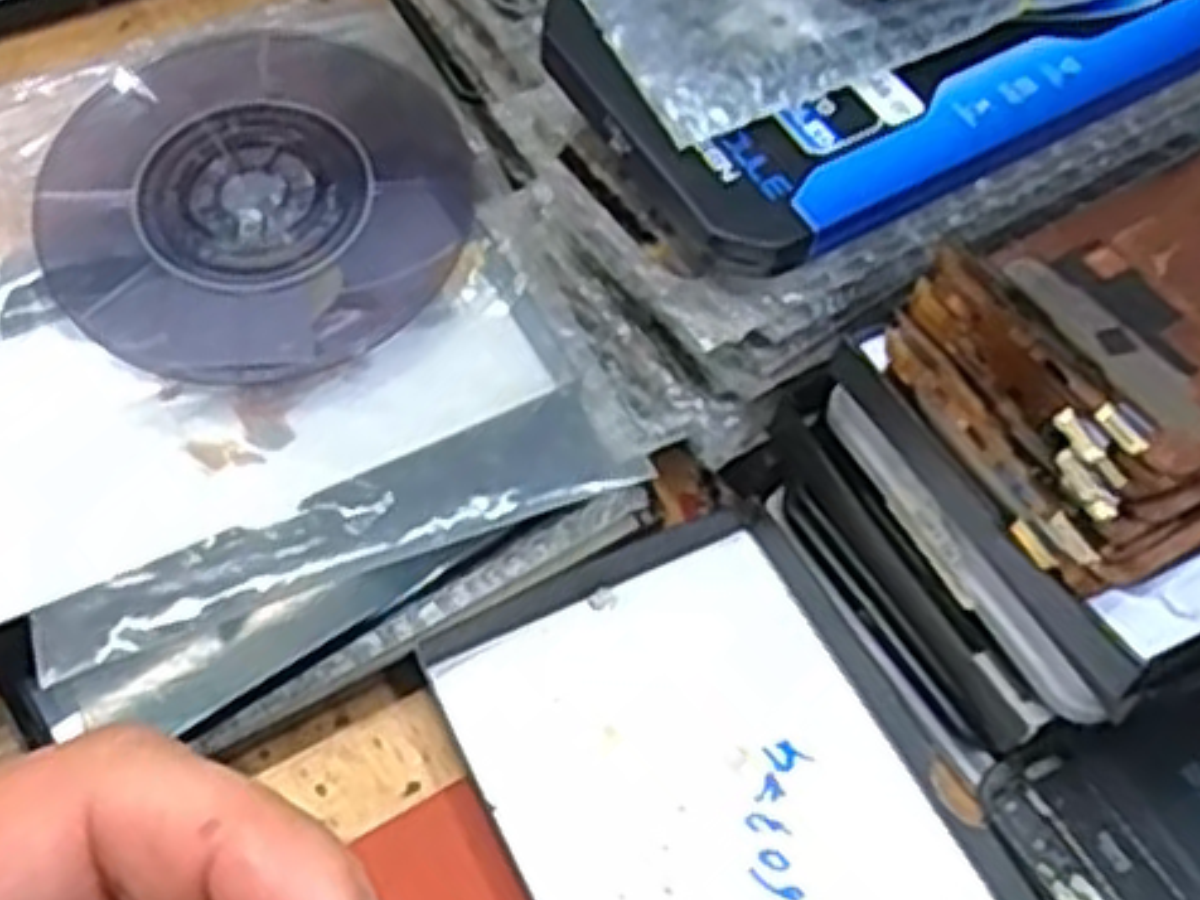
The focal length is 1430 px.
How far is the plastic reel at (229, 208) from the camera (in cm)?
41.4
